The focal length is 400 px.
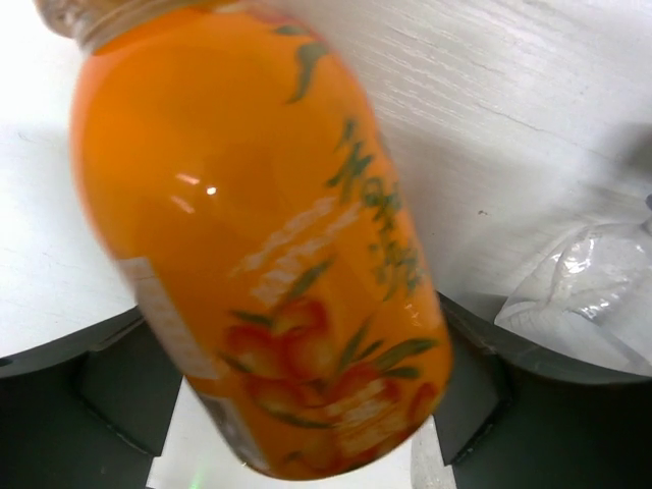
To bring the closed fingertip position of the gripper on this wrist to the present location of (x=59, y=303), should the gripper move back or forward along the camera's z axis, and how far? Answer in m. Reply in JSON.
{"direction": "forward", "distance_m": 0.019}

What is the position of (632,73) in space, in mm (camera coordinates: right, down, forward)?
(76, -42, 96)

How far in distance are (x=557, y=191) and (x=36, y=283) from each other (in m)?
0.19

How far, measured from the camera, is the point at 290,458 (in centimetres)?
8.6

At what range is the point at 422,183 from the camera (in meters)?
0.12

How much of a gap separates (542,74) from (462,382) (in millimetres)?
79

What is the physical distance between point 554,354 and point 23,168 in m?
0.16

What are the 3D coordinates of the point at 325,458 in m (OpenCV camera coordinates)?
(0.002, 0.046, 0.086)

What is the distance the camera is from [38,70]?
0.353ft

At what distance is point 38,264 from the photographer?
155 mm

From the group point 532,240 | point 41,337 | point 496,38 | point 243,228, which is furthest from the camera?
point 41,337

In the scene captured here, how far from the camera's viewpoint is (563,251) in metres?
0.13

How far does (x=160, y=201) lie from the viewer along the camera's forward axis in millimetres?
67

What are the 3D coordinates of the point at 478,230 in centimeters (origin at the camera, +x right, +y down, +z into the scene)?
(5.1, -0.6, 12.8)

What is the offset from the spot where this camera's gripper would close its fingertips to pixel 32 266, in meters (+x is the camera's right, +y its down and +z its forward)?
(-0.108, -0.010, 0.007)

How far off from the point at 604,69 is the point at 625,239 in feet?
0.19

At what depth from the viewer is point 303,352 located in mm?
78

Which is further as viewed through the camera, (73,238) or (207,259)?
(73,238)

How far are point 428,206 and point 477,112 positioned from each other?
0.03 m

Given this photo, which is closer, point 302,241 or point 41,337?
point 302,241

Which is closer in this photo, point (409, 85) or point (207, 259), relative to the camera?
point (207, 259)

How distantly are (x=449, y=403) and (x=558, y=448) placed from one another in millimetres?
50

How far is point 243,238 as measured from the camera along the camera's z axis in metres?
0.07

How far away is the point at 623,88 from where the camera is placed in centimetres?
9.8

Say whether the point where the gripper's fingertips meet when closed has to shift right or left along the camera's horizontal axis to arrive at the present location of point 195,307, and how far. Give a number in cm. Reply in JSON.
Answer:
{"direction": "left", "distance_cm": 1.8}

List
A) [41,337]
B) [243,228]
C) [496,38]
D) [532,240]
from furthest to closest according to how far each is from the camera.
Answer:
1. [41,337]
2. [532,240]
3. [496,38]
4. [243,228]

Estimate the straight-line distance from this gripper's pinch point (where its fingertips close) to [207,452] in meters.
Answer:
0.16
